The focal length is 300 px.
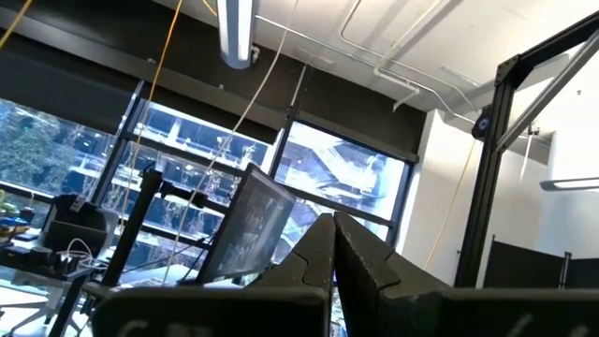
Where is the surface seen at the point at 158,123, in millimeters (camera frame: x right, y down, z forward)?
(-1589, -535, 3340)

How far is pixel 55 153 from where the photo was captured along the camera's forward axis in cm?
309.0

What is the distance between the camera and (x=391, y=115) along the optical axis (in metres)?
3.79

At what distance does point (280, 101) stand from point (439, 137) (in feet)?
6.44

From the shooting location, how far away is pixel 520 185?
360.2 centimetres

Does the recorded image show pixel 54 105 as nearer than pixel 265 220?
No

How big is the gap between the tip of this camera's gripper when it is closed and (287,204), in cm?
130.4

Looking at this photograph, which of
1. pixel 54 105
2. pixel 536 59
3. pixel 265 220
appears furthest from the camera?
pixel 54 105

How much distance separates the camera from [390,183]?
148.45 inches

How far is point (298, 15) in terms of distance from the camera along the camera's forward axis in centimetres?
300.6

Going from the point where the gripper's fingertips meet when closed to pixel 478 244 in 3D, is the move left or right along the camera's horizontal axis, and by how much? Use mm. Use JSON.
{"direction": "right", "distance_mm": 380}

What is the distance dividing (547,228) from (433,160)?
1537mm

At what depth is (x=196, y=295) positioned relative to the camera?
35 millimetres

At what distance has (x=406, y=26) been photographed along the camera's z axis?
276.7 cm

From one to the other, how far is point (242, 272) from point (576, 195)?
393.6cm

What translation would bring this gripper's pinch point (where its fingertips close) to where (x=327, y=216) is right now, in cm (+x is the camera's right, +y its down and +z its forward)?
(-0.2, -0.4, -0.8)

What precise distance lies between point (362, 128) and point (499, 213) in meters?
1.85

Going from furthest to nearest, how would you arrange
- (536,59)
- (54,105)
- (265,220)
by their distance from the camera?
(54,105) > (265,220) > (536,59)

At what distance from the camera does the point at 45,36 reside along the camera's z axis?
3113 millimetres

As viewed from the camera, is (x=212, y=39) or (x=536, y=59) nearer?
(x=536, y=59)

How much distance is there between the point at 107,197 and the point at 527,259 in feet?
13.34

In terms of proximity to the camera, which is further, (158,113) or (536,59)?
(158,113)

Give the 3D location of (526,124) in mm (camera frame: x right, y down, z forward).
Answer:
(502, -104, 671)

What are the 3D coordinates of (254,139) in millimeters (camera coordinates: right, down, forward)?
(-558, -376, 3525)

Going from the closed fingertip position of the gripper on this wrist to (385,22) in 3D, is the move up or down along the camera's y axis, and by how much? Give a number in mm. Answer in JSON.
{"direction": "up", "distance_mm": 1396}

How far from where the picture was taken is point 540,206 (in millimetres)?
3604

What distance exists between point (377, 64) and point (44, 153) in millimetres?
3616
